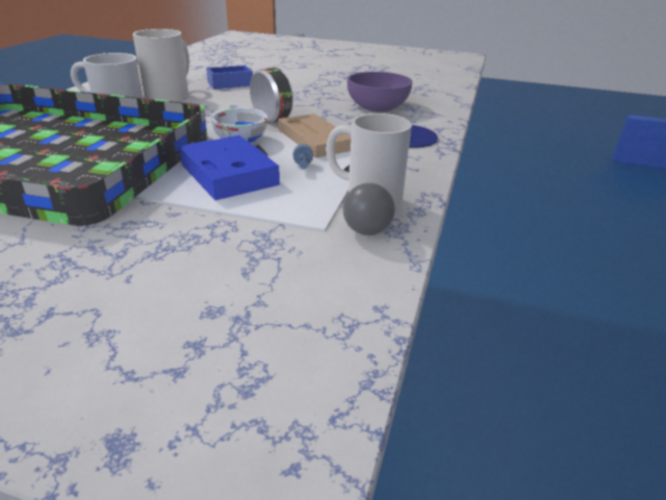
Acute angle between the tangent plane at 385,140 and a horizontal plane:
90 deg
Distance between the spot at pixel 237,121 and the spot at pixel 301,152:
162 mm
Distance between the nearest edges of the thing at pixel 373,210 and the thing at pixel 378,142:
8 mm
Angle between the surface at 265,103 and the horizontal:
90 deg
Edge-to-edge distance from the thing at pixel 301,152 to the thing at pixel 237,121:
77 mm
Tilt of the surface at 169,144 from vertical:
0 deg
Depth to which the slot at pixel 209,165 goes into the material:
4 mm
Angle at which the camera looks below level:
33 deg
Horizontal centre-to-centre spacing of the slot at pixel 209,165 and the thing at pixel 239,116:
158 mm
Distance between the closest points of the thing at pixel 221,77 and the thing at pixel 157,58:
40 mm
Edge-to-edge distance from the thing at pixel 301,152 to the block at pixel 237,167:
37 mm
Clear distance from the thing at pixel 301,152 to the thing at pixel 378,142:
50 mm
